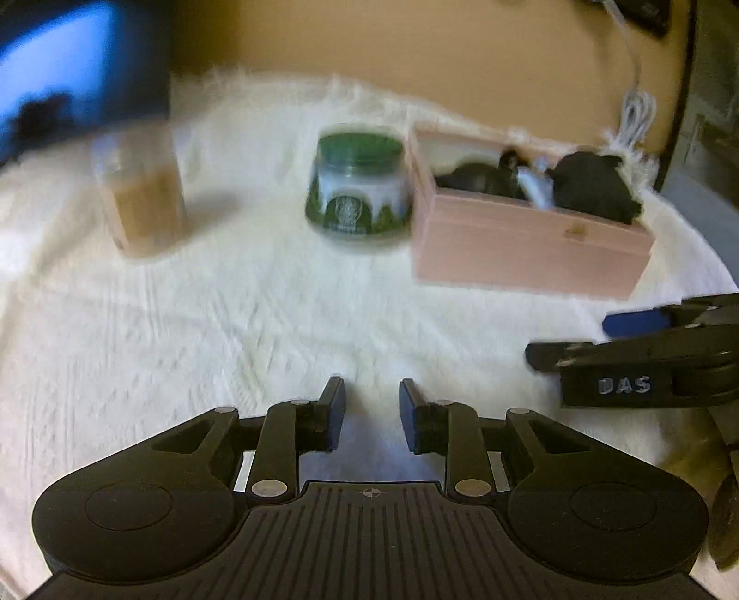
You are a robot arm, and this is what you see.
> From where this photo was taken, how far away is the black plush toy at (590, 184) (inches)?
Around 9.1 inches.
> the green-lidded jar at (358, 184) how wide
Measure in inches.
About 2.8 inches.
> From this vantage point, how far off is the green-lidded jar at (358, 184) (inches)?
Maybe 8.6 inches.
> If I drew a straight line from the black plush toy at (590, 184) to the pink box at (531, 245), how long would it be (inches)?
~3.9 inches
